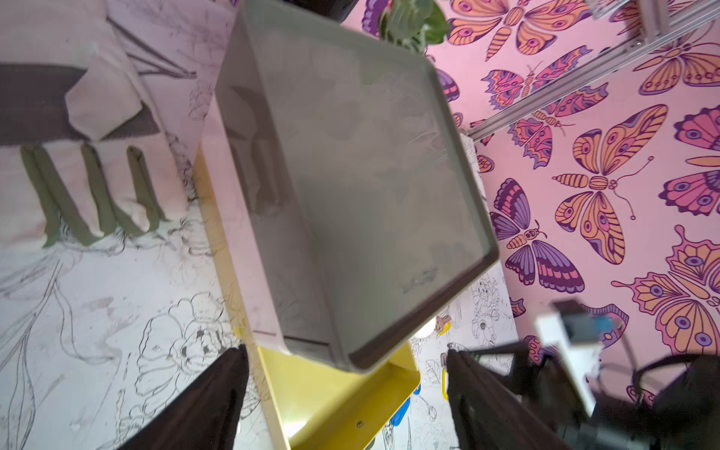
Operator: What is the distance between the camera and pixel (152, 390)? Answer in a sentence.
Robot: The camera is 23.0cm from pixel (152, 390).
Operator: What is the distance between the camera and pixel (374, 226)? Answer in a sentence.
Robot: The camera is 15.4cm from pixel (374, 226).
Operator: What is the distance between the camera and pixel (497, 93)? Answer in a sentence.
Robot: The camera is 67.7cm from pixel (497, 93).
